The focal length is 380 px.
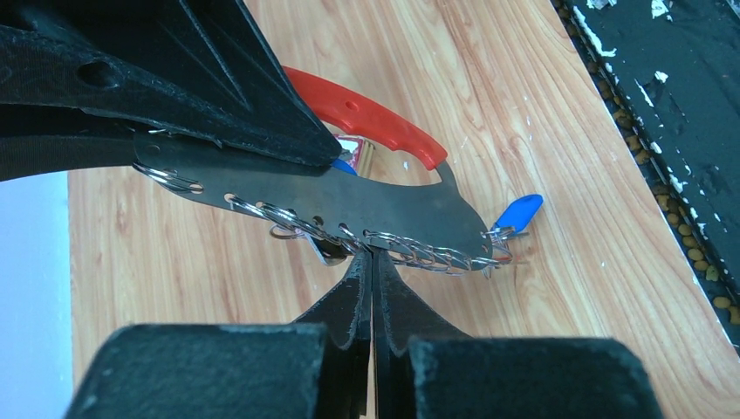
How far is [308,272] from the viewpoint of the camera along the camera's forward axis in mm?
334

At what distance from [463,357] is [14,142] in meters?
0.13

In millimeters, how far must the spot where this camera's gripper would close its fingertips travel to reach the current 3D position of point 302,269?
202

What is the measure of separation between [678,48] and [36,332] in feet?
2.53

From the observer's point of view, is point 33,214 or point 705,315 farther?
point 33,214

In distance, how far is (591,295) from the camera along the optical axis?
223 millimetres

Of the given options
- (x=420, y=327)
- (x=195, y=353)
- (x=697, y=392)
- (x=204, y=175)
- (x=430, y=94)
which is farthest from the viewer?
(x=430, y=94)

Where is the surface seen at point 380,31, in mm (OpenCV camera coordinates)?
(3, -158, 327)

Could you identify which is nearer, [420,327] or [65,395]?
[420,327]

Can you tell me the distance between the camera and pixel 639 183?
0.714 feet

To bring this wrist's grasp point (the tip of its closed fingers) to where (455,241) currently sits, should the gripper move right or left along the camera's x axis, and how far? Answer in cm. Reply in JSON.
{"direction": "right", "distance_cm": 3.6}

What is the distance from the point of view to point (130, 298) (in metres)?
0.48

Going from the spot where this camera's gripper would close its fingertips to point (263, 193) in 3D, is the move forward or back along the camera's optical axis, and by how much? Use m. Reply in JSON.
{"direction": "back", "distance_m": 0.022}

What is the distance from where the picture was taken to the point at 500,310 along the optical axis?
0.814 ft

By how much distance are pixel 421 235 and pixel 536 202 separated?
0.366 ft

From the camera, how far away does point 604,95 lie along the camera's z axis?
235mm

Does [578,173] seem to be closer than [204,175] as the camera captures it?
No

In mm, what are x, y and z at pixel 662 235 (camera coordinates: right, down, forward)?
(161, 12, 209)

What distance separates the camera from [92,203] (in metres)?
0.56

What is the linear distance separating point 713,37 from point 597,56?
0.183 ft

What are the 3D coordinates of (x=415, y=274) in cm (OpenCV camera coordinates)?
(2.9, 4.6, 28.2)

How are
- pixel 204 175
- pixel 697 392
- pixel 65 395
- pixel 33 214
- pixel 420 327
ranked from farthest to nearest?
pixel 33 214 > pixel 65 395 > pixel 697 392 > pixel 204 175 > pixel 420 327

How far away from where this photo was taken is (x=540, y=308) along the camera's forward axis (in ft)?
0.77

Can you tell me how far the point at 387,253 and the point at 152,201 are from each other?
0.44 meters

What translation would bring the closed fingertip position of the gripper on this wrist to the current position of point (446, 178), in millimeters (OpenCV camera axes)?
(36, -34, 37)

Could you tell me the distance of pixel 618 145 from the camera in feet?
0.74
